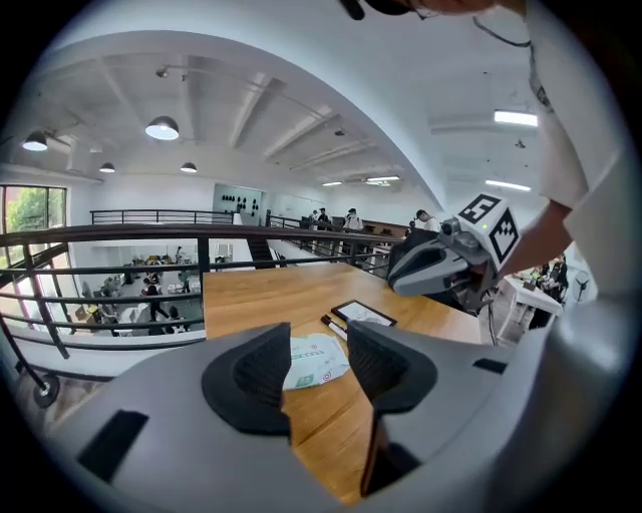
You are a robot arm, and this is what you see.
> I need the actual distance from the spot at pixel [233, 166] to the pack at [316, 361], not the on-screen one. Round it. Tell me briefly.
Straight line: 6.8 meters.
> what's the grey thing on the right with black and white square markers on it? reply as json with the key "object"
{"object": "hand-held gripper"}
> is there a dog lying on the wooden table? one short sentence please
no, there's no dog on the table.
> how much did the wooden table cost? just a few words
can't tell from the photo
